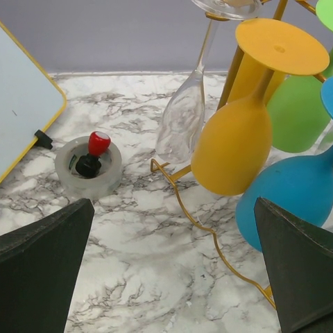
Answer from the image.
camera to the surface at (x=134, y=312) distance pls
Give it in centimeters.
about 39.0cm

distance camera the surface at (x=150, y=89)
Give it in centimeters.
about 65.9cm

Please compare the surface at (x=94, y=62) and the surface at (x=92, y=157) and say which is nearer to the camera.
the surface at (x=92, y=157)

